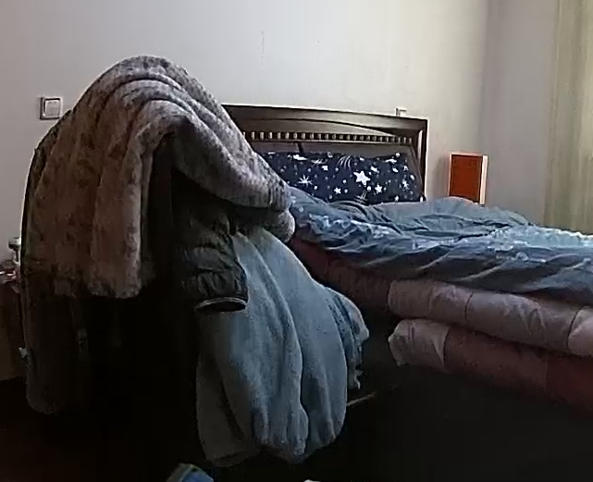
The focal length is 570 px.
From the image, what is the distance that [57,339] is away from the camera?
1177 millimetres

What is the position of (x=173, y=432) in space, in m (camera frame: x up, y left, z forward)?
(-0.337, 0.238, 0.988)

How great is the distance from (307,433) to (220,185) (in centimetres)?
41.5

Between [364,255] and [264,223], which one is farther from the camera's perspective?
[364,255]

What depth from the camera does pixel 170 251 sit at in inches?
33.20

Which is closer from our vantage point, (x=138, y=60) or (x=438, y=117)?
(x=138, y=60)

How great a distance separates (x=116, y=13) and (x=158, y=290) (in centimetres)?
176.1

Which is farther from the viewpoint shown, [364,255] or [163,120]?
[364,255]

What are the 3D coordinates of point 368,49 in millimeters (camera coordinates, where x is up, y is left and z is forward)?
(1088, -363, 3095)

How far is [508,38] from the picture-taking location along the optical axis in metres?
3.64

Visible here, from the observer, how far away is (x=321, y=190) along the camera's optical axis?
245.6 cm

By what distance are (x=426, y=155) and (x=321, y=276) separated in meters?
2.37

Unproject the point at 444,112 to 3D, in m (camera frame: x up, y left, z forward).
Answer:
(0.852, -0.932, 3.569)

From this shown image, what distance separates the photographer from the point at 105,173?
777 millimetres

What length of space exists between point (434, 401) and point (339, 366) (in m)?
0.21

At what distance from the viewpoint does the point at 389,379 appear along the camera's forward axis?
1131 mm

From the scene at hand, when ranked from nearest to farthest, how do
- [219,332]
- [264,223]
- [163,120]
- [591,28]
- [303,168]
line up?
[163,120] < [219,332] < [264,223] < [303,168] < [591,28]

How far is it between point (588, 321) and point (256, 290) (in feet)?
1.78

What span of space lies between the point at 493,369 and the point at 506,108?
3.18 meters

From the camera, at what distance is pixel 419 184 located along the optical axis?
3137 millimetres

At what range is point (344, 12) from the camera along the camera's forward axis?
9.646 feet

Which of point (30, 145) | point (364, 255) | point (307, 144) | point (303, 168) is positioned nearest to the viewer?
point (364, 255)

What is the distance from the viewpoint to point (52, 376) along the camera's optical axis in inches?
46.18
